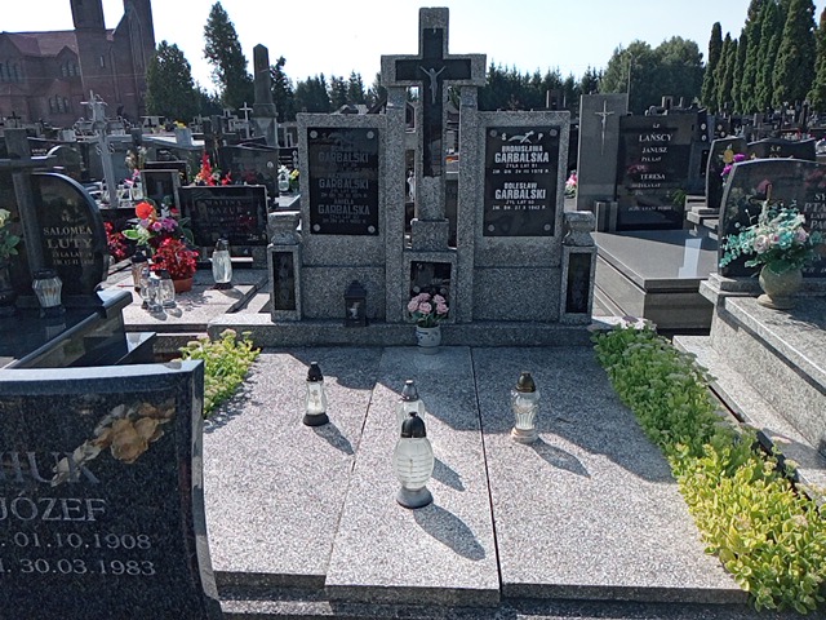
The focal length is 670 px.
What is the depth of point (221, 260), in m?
4.532
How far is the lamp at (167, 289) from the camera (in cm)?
463.0
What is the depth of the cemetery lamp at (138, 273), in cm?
479.2
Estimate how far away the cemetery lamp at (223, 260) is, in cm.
459.8
